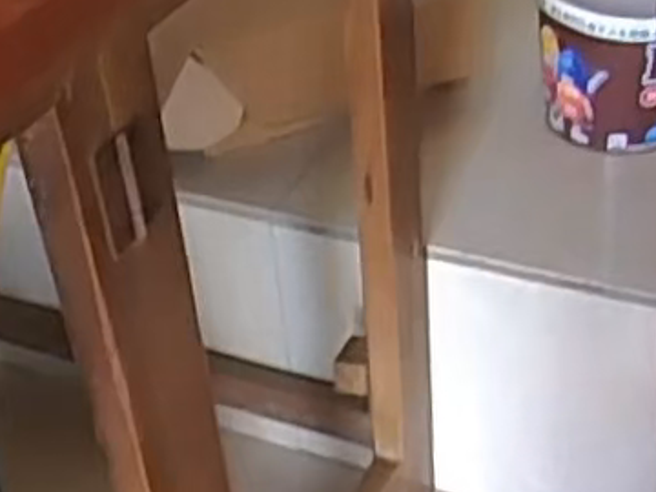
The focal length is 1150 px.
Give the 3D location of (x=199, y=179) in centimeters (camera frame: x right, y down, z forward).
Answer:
(-10.0, -5.2, 90.4)

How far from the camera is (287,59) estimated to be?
2.992 feet

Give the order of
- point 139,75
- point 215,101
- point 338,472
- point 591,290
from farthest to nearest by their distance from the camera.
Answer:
point 338,472, point 215,101, point 591,290, point 139,75

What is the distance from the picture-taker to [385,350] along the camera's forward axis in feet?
2.69

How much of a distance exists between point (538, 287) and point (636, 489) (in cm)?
19.9

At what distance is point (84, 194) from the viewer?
435 millimetres

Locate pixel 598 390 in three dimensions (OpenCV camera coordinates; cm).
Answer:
(19.9, 10.6, 83.2)

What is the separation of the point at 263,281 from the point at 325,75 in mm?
181

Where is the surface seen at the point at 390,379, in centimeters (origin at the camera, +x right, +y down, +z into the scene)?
(4.6, 9.7, 82.9)

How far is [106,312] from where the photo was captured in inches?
18.47

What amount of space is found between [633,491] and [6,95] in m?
0.67

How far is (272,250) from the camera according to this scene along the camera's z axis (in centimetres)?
95.2

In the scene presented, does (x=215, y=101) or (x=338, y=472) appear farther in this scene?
(x=338, y=472)

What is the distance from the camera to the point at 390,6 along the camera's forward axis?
2.784ft

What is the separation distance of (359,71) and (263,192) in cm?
21.9

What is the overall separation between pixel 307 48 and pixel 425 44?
0.310 feet

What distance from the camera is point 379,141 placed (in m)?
0.70

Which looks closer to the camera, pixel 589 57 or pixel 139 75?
pixel 139 75

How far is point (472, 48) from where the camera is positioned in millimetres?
974

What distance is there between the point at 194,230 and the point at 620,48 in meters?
0.38

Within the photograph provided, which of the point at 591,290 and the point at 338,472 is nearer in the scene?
the point at 591,290

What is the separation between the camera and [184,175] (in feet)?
2.98

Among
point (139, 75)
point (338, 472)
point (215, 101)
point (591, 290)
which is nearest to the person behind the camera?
point (139, 75)
